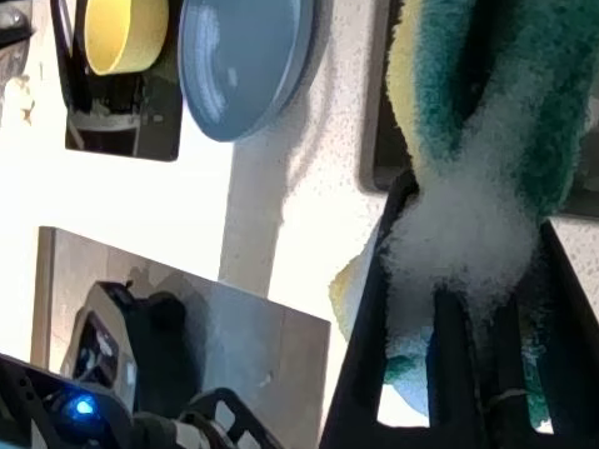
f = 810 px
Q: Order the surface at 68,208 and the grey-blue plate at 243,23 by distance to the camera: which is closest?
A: The grey-blue plate at 243,23.
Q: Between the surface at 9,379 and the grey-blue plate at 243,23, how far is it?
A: 360 millimeters.
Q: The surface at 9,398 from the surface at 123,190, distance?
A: 383 millimeters.
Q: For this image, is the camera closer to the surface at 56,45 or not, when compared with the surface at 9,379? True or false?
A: False.
